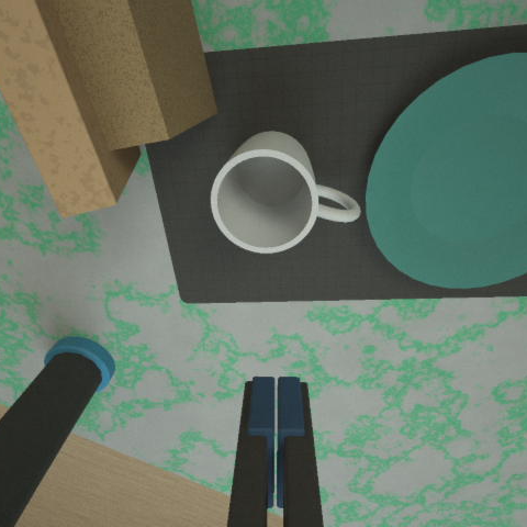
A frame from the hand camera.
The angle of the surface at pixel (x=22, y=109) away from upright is 72°.
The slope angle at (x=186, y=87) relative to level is 90°.
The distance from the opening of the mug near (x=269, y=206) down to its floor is 4 inches.
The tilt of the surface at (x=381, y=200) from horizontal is 23°.
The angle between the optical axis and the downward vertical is 29°.
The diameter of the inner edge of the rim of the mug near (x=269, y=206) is 3 inches.
